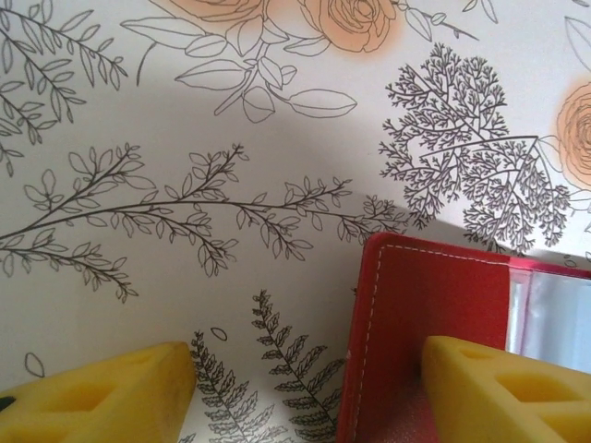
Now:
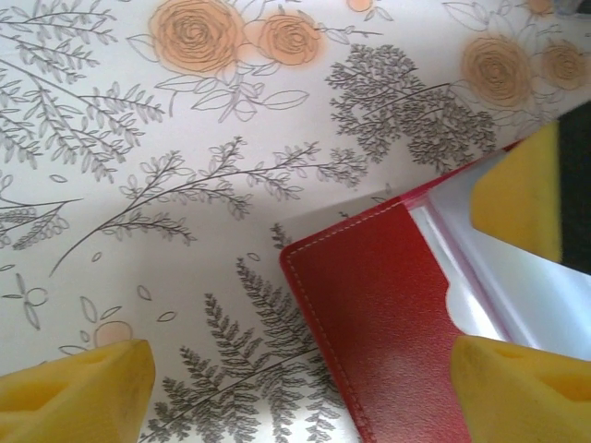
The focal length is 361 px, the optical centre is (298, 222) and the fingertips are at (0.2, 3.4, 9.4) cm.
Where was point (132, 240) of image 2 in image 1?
[30, 279]
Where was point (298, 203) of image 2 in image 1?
[302, 266]
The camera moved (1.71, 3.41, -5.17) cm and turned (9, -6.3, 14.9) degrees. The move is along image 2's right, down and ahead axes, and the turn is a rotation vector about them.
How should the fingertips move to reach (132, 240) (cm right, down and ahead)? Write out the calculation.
In image 1: (30, 279)
Lens distortion: small
Corrected for the turn = (30, 279) rotated by (-9, 6.3, -14.9) degrees = (105, 394)
Shift in y = 394 − 240 = 154 px
Pixels from centre = 394 − 222 = 172 px
Depth = (focal length × move down − pixels from centre × move ahead) / shift = (361 × 3.41 − 172 × (-5.17)) / 154 = (1231.01 − (-889.24)) / 154 = 2120.25 / 154 = 13.8 cm
Right of the camera = (x − centre x) × depth / focal length = (132 − 298) × 13.8 / 361 = -6.3 cm
Down from the camera = (y − centre y) × depth / focal length = (240 − 222) × 13.8 / 361 = 0.7 cm
Offset = (right, down, depth) − fingertips = (-6.3, 0.7, 13.8) − (0.2, 3.4, 9.4) = (-6.5, -2.7, 4.4) cm
Between the fingers? no
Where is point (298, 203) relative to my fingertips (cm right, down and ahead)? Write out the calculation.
In image 1: (302, 266)
Lens distortion: small
Corrected for the turn = (302, 266) rotated by (-9, 6.3, -14.9) degrees = (362, 317)
Shift in y = 317 − 203 = 114 px
Pixels from centre = 317 − 222 = 95 px
Depth = (focal length × move down − pixels from centre × move ahead) / shift = (361 × 3.41 − 95 × (-5.17)) / 114 = (1231.01 − (-491.15)) / 114 = 1722.16 / 114 = 15.1 cm
Right of the camera = (x − centre x) × depth / focal length = (298 − 298) × 15.1 / 361 = 0.0 cm
Down from the camera = (y − centre y) × depth / focal length = (203 − 222) × 15.1 / 361 = -0.8 cm
Offset = (right, down, depth) − fingertips = (0.0, -0.8, 15.1) − (0.2, 3.4, 9.4) = (-0.2, -4.2, 5.7) cm
Between the fingers? no
